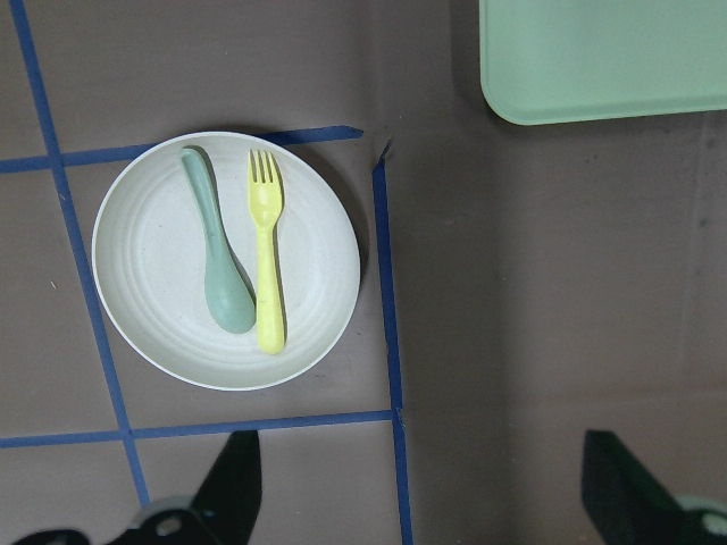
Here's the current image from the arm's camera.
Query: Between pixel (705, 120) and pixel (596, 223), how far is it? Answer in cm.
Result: 10.4
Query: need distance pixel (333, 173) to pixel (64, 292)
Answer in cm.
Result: 24.4
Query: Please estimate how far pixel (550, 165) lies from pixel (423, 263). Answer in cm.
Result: 12.1
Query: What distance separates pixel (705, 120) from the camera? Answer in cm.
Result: 38.7
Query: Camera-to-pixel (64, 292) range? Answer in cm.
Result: 43.6
